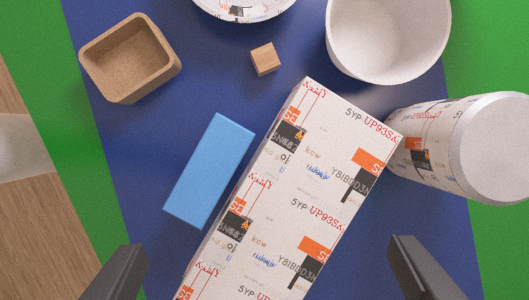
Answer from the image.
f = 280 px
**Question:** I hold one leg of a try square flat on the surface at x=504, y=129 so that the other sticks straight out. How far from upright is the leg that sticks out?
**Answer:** 0°.

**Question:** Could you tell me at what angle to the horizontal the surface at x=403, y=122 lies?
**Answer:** 90°.

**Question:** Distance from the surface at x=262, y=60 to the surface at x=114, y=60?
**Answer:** 138 mm.

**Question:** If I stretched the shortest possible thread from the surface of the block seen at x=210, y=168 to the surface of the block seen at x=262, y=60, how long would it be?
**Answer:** 50 mm.

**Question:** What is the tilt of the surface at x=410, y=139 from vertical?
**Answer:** 0°.

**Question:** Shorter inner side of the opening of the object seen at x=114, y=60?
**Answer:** 47 mm.

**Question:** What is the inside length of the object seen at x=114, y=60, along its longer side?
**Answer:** 62 mm.

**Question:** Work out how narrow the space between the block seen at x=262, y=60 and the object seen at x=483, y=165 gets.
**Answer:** 116 mm.

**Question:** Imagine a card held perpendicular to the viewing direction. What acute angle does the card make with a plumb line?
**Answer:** 85°.

